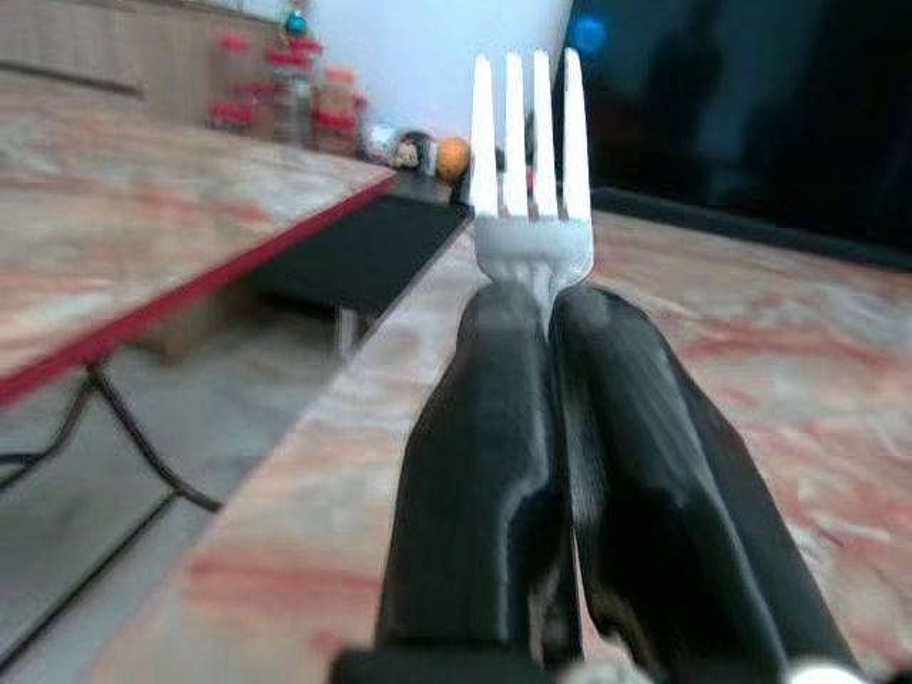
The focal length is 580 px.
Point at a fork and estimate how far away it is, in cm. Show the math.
Location: (536, 245)
Edges: (470, 195), (589, 187)
Span in the image = √((589 - 470)² + (195 - 187)²) = 119 px
Real span ≈ 2.4 cm
Depth = focal length · real span / span in the image = 580 · 2.4 / 119 = 11.7 cm
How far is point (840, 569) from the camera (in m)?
0.258
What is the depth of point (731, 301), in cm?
56.5
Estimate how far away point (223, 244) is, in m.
0.499
